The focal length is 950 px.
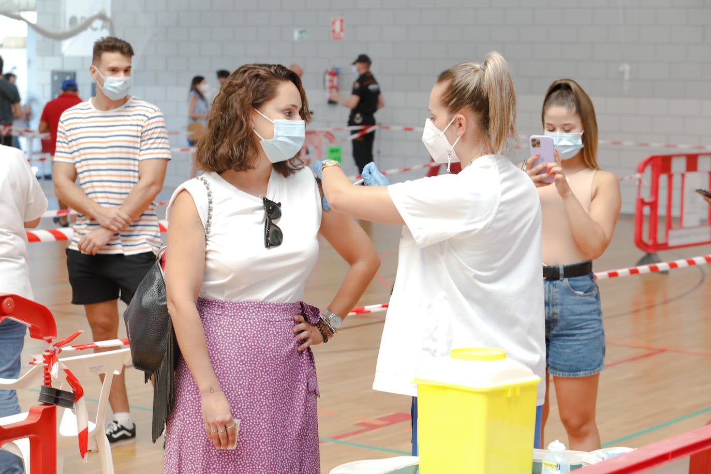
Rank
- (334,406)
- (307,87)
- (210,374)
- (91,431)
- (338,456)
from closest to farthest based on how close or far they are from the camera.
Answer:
1. (210,374)
2. (91,431)
3. (338,456)
4. (334,406)
5. (307,87)

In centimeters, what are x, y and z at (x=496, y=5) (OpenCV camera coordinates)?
(199, -325, 1339)

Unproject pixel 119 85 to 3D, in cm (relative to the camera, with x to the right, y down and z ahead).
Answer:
(-101, -65, 408)

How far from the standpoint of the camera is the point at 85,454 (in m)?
2.59

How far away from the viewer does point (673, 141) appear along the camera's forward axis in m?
12.3

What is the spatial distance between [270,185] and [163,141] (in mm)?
1918

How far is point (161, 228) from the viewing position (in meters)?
5.25

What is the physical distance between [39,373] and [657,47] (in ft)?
36.8

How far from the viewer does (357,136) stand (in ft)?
44.1

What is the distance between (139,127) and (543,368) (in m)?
2.45

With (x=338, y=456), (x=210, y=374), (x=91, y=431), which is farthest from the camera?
(x=338, y=456)

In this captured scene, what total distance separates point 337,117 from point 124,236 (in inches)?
434

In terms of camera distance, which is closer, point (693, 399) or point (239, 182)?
point (239, 182)

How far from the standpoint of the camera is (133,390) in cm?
500

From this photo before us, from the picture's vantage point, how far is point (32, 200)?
3062mm

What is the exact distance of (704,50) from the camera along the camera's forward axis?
12.0 metres

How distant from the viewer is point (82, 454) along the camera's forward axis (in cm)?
258

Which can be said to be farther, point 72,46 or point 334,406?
point 72,46

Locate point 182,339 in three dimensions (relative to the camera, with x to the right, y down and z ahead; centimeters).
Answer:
(-39, 23, 216)

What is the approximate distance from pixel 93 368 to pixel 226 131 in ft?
3.10

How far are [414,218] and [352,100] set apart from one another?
11390 mm

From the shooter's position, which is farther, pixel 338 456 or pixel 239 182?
pixel 338 456

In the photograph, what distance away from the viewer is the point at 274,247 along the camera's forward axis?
225 centimetres
